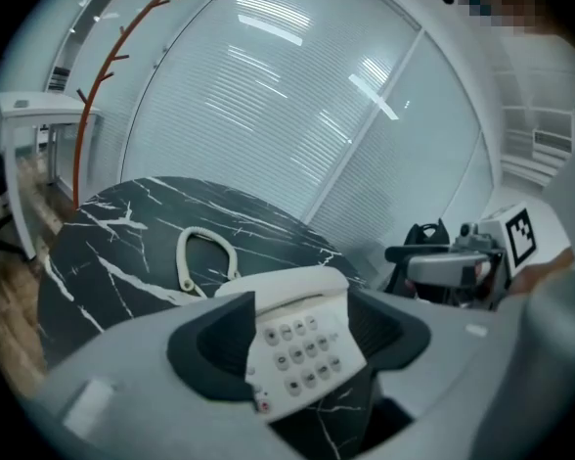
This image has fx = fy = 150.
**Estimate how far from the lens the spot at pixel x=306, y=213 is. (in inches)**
Approx. 31.3 in.

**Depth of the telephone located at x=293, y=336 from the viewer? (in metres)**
Approx. 0.159 m.

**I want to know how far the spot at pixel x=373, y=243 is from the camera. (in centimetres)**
Approx. 96.9 cm.

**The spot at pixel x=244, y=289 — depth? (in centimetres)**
Approx. 17.2 cm.

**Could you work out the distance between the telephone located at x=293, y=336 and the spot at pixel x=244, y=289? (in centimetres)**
Approx. 8.3 cm.

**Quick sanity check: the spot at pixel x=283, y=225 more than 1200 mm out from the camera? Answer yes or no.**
No.

